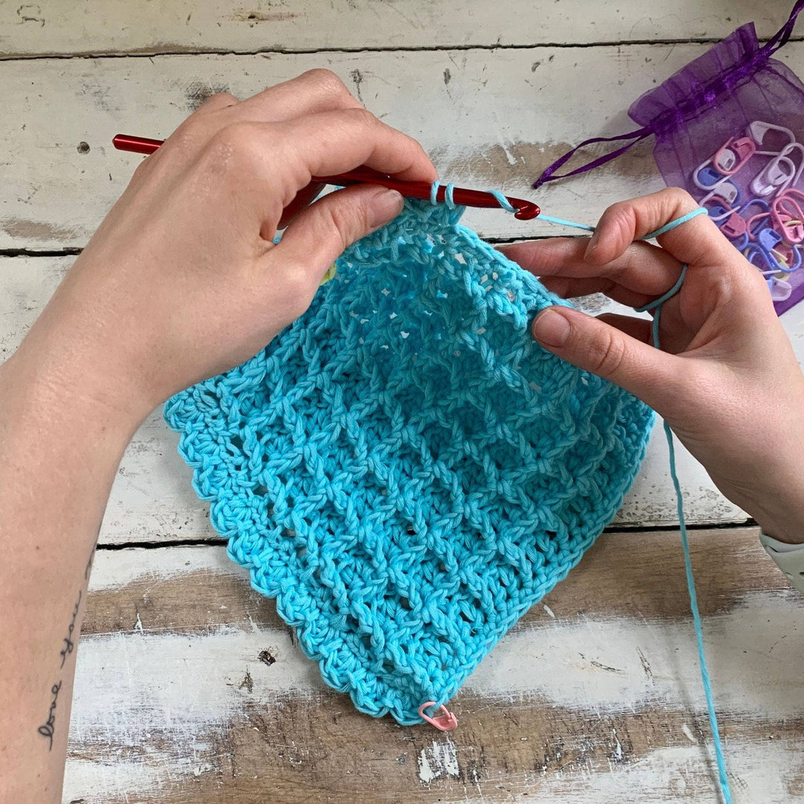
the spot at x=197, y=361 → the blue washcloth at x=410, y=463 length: 0.100 meters.
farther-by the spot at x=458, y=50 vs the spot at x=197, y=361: 0.100 meters.
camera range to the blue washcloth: 0.382 meters.
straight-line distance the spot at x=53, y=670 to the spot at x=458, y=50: 0.278 meters.
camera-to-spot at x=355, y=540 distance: 0.374 meters.
